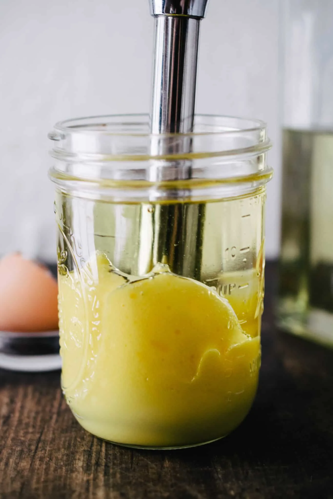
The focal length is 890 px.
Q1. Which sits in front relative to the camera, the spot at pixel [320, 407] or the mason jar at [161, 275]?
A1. the mason jar at [161, 275]

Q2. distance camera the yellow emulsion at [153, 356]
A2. 34.1 cm

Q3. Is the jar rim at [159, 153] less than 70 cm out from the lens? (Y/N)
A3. Y

